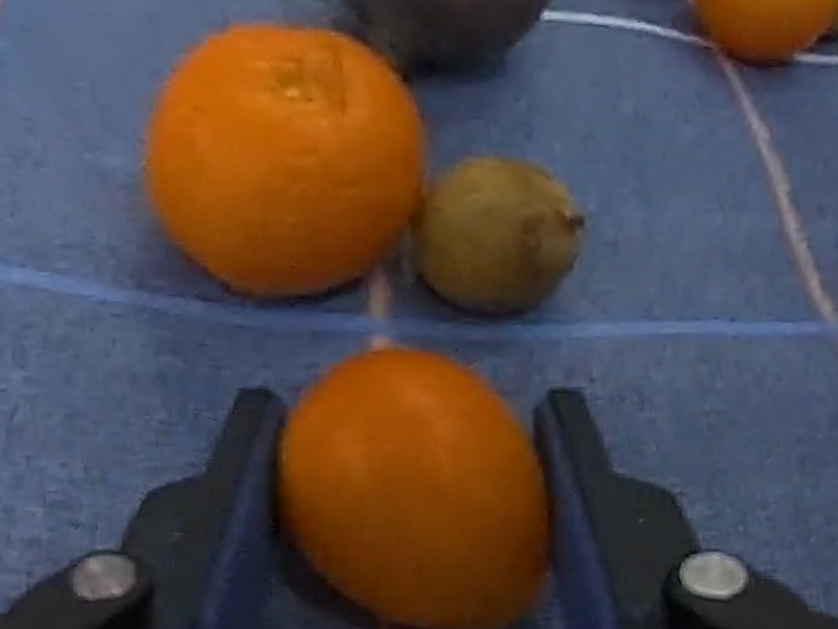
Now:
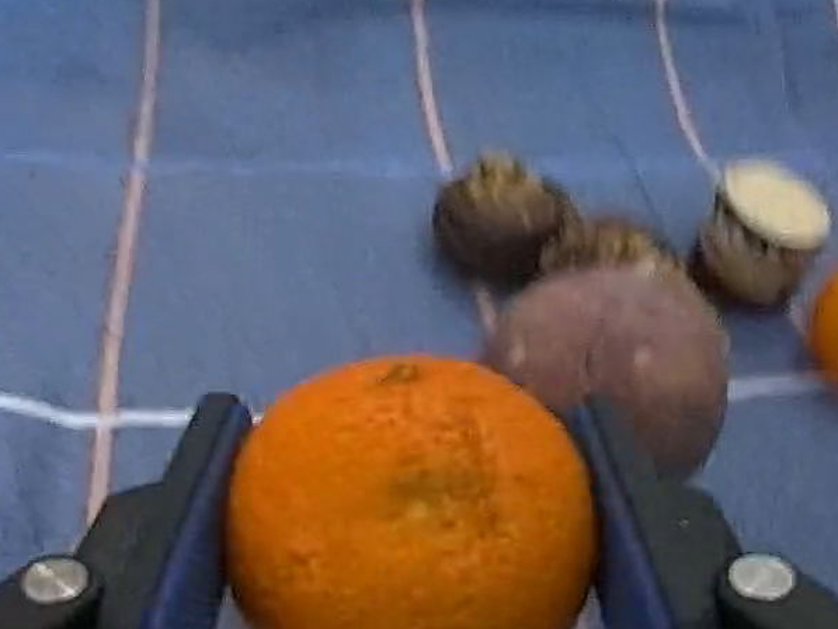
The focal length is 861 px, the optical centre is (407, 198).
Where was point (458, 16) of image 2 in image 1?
out of view
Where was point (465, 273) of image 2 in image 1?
out of view
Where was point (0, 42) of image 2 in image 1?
out of view
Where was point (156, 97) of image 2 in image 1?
out of view
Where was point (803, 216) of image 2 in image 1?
out of view
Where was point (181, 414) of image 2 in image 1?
out of view
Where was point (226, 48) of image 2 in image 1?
out of view
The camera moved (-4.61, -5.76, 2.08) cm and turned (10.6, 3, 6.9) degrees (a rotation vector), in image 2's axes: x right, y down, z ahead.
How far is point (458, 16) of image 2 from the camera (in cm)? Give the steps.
Same point in image 1: out of view, so can't triangulate
Depth ≈ 29.2 cm
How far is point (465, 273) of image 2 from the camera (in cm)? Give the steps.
Same point in image 1: out of view, so can't triangulate
Depth ≈ 22.2 cm
